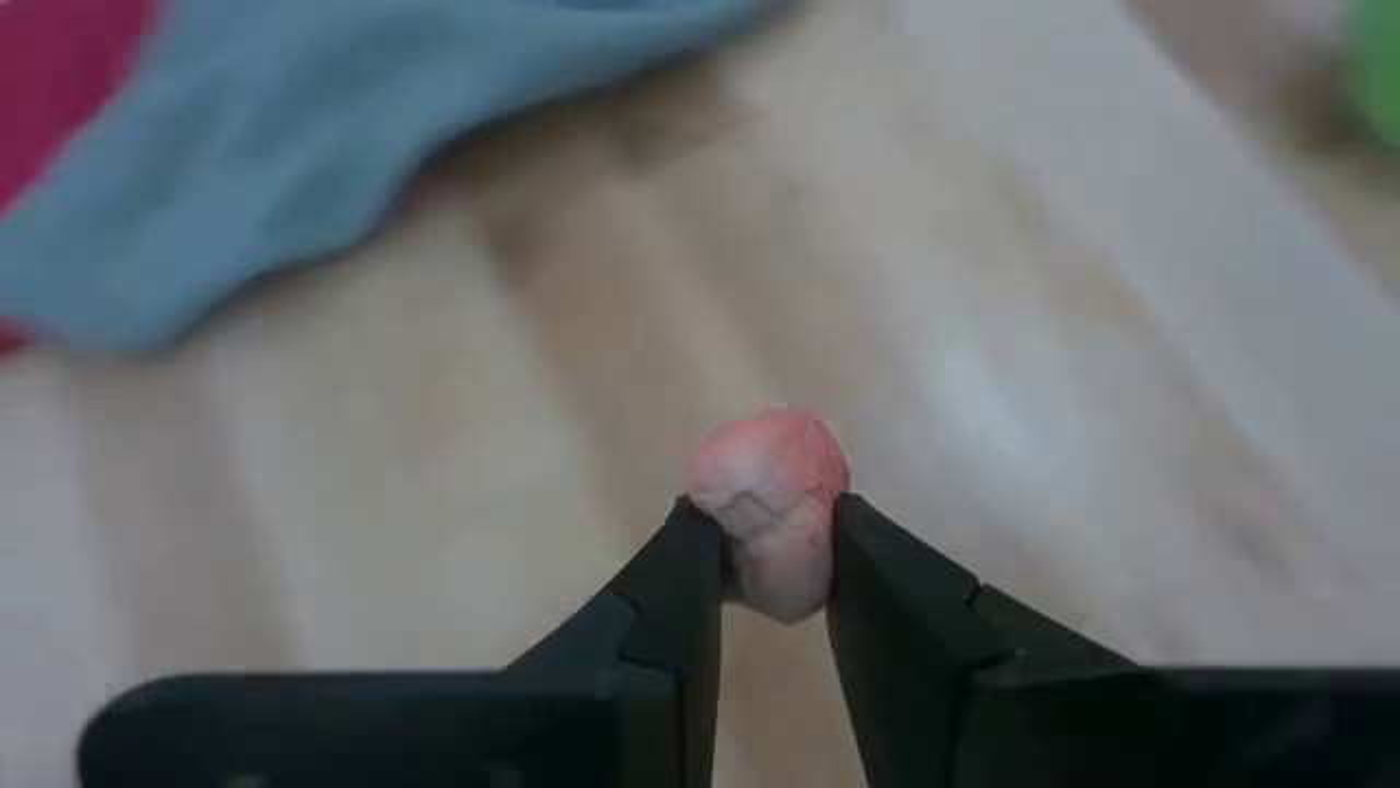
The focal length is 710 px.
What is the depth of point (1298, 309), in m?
0.15
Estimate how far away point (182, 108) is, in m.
0.21
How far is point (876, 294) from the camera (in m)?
0.17
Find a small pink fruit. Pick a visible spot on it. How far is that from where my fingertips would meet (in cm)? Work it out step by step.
Where the fingertips would meet: at (772, 520), depth ≈ 10.9 cm
Small pink fruit: at (771, 506), depth ≈ 9.6 cm
Ahead = object depth − fingertip depth = 9.6 − 10.9 = -1.3 cm
Right of the fingertips ≈ -0.1 cm
Down from the fingertips ≈ -0.4 cm
Total distance = √(ahead² + right² + down²) = √((-1.3)² + (-0.1)² + (-0.4)²) = 1.4 cm
